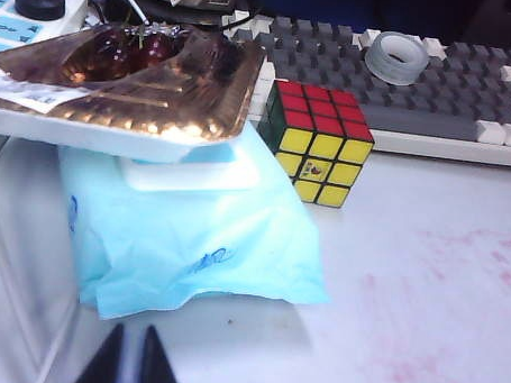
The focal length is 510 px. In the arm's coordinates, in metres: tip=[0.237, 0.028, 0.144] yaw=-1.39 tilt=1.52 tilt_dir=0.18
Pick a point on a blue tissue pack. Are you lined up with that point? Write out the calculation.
Blue tissue pack: pixel (186, 242)
Spot straight below the gripper: below the image
Offset right in the image: about 0.023 m
Offset up in the image: about 0.106 m
Image right, in the arm's axes = (cos(yaw), sin(yaw)) = (cos(-1.39), sin(-1.39)) = (0.180, -0.984)
Image up, in the arm's axes = (-sin(yaw), cos(yaw)) = (0.984, 0.180)
Move = offset right * image right + offset up * image up = 0.023 * (0.180, -0.984) + 0.106 * (0.984, 0.180) = (0.108, -0.004) m
Target = tip + move = (0.237, 0.028) + (0.108, -0.004) = (0.345, 0.024) m
Distance to move = sqrt(0.108^2 + (-0.004)^2) = 0.108 m
Lined up (within 0.02 m)? 0.108 >= 0.02, so no
